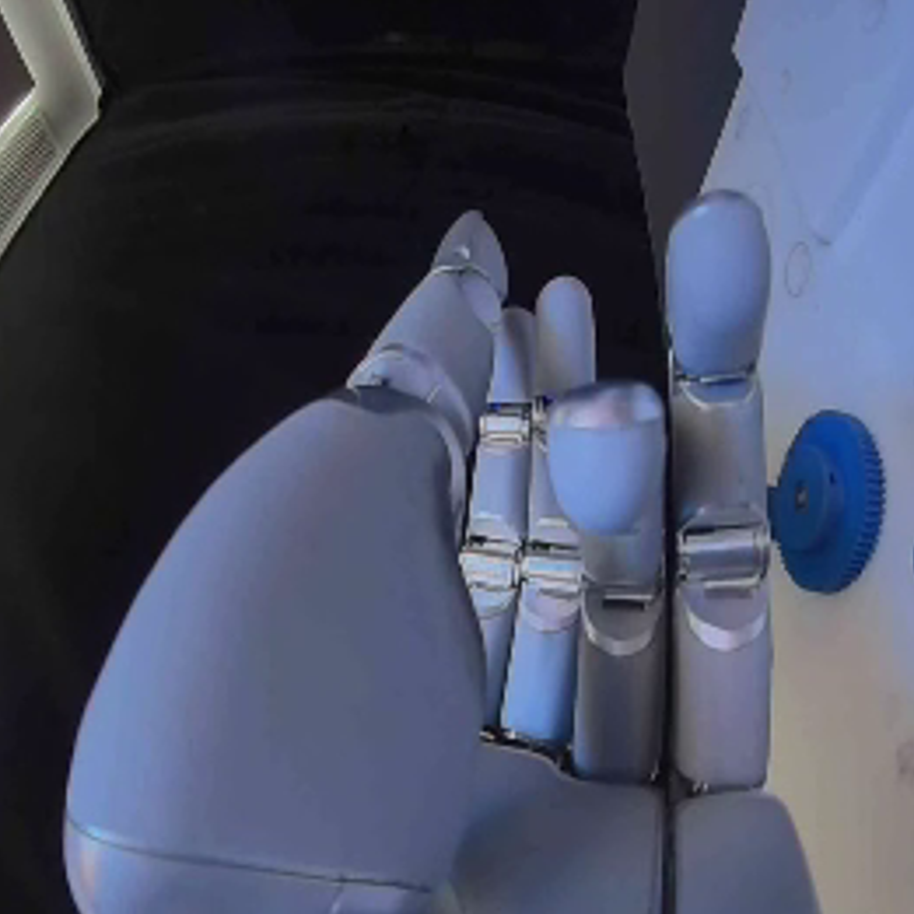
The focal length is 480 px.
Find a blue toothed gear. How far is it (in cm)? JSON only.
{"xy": [831, 492], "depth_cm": 13.7}
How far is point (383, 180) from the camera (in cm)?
95.5
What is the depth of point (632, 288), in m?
0.766
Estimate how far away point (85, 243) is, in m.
1.106
